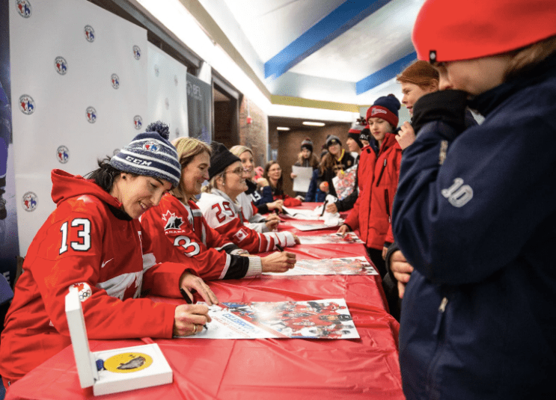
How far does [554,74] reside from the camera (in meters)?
0.53

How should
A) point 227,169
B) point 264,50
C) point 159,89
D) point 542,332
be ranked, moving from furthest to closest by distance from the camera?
point 264,50, point 159,89, point 227,169, point 542,332

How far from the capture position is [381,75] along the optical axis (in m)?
10.0

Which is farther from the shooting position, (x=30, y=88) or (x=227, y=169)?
(x=227, y=169)

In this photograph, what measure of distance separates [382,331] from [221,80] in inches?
198

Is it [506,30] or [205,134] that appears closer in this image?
[506,30]

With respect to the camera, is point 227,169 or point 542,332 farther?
point 227,169

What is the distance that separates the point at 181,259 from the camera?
1628 millimetres

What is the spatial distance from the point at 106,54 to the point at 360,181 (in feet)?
6.46

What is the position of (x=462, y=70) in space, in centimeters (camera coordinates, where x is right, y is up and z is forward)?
(29, 21, 59)

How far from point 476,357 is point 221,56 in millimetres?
5046

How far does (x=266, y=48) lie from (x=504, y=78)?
7.36m

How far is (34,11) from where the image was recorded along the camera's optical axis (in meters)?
1.82

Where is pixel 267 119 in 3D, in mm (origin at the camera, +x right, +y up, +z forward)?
(-277, 2139, 9875)

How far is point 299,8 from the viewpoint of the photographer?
5633mm

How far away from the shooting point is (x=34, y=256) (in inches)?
41.8

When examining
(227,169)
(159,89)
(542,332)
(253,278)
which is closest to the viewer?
(542,332)

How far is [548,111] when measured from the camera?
49cm

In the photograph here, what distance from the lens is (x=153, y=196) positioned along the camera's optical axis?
1.27 metres

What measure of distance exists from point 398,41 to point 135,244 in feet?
27.0

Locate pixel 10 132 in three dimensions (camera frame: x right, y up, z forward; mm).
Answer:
(-1222, 308, 1706)

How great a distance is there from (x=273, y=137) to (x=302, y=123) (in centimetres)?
164

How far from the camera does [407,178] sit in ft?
1.97
